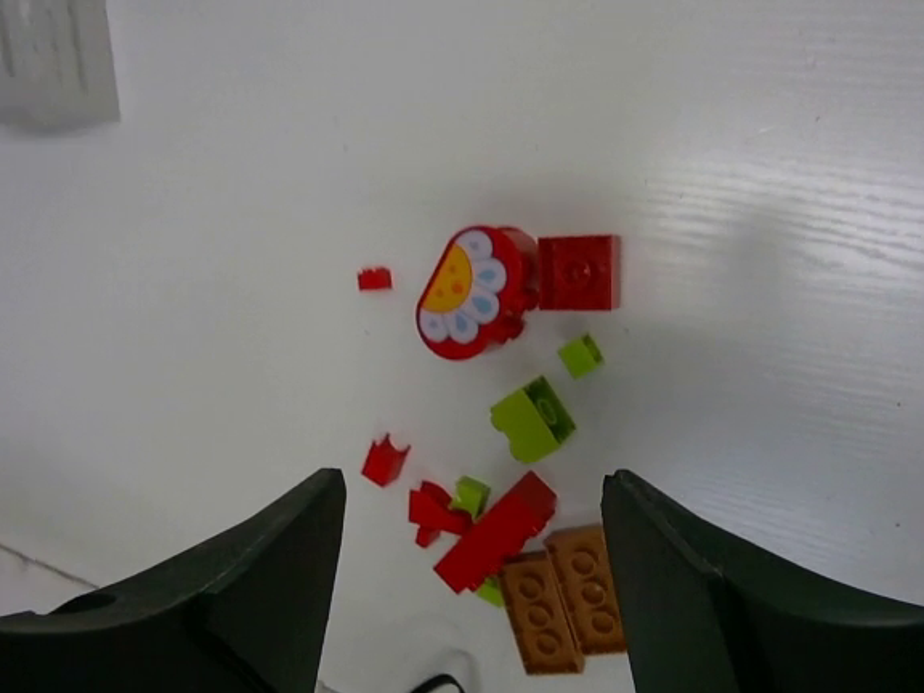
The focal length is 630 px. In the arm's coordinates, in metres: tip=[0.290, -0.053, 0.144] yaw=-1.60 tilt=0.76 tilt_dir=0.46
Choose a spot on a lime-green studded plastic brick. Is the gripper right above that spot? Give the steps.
Lime-green studded plastic brick: at (533, 417)
Spot straight below the gripper: (614, 376)
Gap right in the picture ≈ -0.029 m
Gap up in the picture ≈ -0.016 m
Picture right, in the arm's axes = (cos(yaw), sin(yaw)) = (cos(-1.60), sin(-1.60)) = (-0.029, -1.000)
Picture up, in the arm's axes = (-sin(yaw), cos(yaw)) = (1.000, -0.029)
Move = gap right × picture right + gap up × picture up = -0.029 × (-0.029, -1.000) + (-0.016) × (1.000, -0.029) = (-0.015, 0.029) m
Goal = tip + move = (0.290, -0.053) + (-0.015, 0.029) = (0.275, -0.024) m
Distance to move = √((-0.015)² + 0.029²) = 0.033 m
Lined up (within 0.02 m)? 0.033 ≥ 0.02, so no
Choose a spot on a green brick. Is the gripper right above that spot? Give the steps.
Green brick: at (474, 493)
Spot straight below the gripper: (614, 376)
Gap right in the picture ≈ -0.067 m
Gap up in the picture ≈ -0.064 m
Picture right, in the arm's axes = (cos(yaw), sin(yaw)) = (cos(-1.60), sin(-1.60)) = (-0.029, -1.000)
Picture up, in the arm's axes = (-sin(yaw), cos(yaw)) = (1.000, -0.029)
Move = gap right × picture right + gap up × picture up = -0.067 × (-0.029, -1.000) + (-0.064) × (1.000, -0.029) = (-0.062, 0.069) m
Goal = tip + move = (0.290, -0.053) + (-0.062, 0.069) = (0.228, 0.016) m
Distance to move = √((-0.062)² + 0.069²) = 0.093 m
Lined up (within 0.02 m)? 0.093 ≥ 0.02, so no
